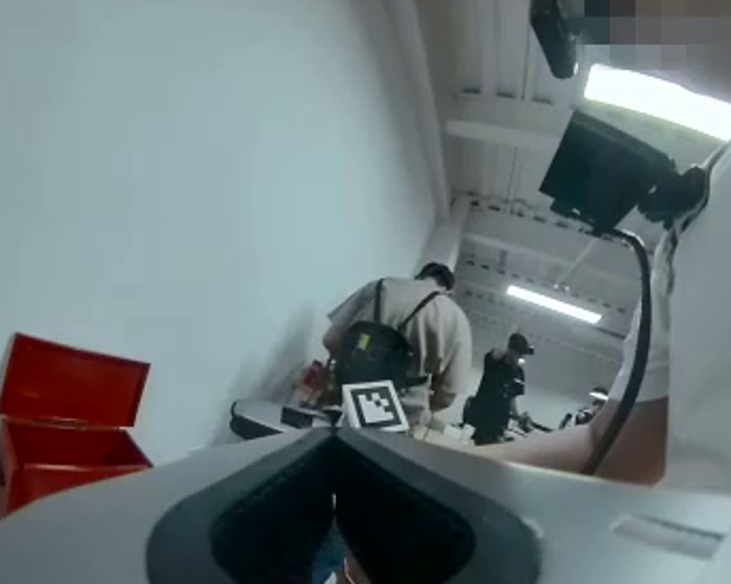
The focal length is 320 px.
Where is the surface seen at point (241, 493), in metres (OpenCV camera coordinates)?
(-0.028, 0.047, 0.065)

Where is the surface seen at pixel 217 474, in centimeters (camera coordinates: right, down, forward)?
(-3.7, 4.6, 7.0)

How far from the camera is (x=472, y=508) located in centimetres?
6.1

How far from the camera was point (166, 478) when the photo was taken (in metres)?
0.065

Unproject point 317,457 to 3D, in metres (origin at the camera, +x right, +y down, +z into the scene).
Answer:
(-0.015, 0.053, 0.095)

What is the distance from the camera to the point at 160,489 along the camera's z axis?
6.0cm

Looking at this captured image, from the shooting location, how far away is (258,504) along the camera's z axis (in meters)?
0.068

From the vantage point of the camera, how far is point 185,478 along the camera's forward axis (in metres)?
0.066

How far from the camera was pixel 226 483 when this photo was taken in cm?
6.7

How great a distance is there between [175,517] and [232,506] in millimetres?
13

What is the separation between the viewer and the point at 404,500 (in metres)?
0.074

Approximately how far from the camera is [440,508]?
0.211ft

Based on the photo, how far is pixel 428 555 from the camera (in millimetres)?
68
